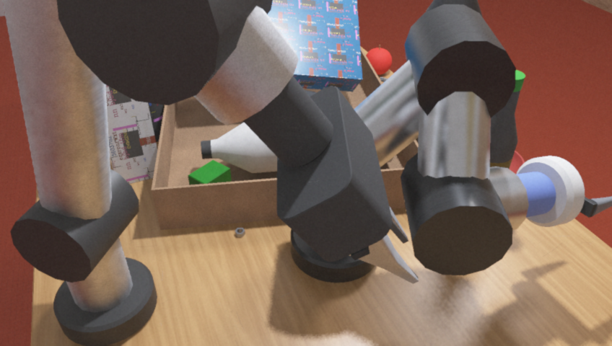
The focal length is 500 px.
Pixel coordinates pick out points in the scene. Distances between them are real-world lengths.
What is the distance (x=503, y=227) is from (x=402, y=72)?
0.187 m

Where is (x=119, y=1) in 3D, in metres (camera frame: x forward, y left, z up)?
(0.236, 0.089, 0.082)

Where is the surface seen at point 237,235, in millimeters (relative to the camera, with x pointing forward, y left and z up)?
(709, 99, -89)

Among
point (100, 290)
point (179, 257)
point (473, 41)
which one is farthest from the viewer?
point (179, 257)

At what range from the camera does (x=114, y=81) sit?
26.5 cm

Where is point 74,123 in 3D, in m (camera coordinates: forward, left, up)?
(0.410, 0.191, 0.041)

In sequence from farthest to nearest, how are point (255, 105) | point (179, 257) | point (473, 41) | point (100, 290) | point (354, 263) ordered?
point (179, 257) > point (354, 263) > point (100, 290) > point (473, 41) > point (255, 105)

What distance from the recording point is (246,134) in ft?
2.546

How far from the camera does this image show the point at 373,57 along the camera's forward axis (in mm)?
1102

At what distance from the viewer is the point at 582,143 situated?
2389 millimetres

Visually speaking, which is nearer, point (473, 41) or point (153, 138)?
point (473, 41)

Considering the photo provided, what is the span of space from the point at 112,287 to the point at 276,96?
372 mm

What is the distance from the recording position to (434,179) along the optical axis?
0.485 metres

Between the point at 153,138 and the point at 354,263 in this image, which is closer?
the point at 354,263

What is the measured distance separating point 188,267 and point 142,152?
22.4cm

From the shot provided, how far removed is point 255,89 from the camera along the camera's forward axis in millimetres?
283

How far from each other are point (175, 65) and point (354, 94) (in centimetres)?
83.0

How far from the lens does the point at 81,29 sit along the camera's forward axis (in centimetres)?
25.1

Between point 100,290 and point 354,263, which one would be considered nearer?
point 100,290

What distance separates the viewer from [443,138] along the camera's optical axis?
485 millimetres

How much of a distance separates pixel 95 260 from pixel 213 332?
0.170 m

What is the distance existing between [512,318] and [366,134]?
14.34 inches

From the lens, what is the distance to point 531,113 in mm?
2611
